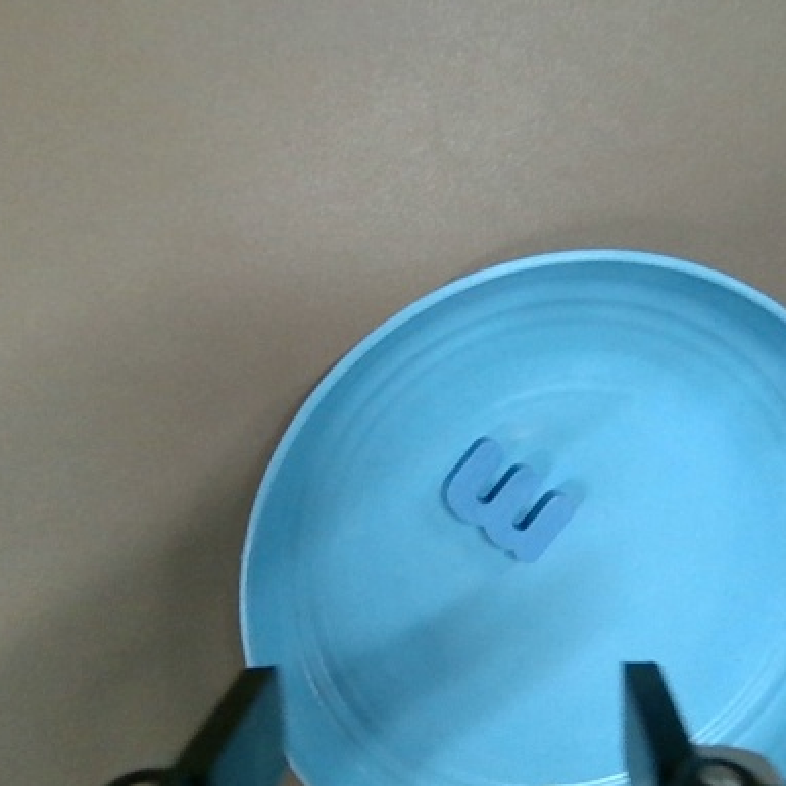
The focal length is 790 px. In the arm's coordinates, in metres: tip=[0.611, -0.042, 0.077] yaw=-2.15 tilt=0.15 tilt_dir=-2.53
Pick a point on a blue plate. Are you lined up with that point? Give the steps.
Blue plate: at (593, 460)
Spot straight below the gripper: (431, 558)
Offset right in the picture ≈ 0.050 m
Offset up in the picture ≈ 0.028 m
Picture right, in the arm's axes = (cos(yaw), sin(yaw)) = (cos(-2.15), sin(-2.15)) = (-0.547, -0.837)
Picture up, in the arm's axes = (-sin(yaw), cos(yaw)) = (0.837, -0.547)
Move = offset right * picture right + offset up * picture up = 0.050 * (-0.547, -0.837) + 0.028 * (0.837, -0.547) = (-0.004, -0.057) m
Target = tip + move = (0.611, -0.042) + (-0.004, -0.057) = (0.607, -0.099) m
Distance to move = sqrt((-0.004)^2 + (-0.057)^2) = 0.057 m
Lined up (within 0.02 m)? 0.057 >= 0.02, so no
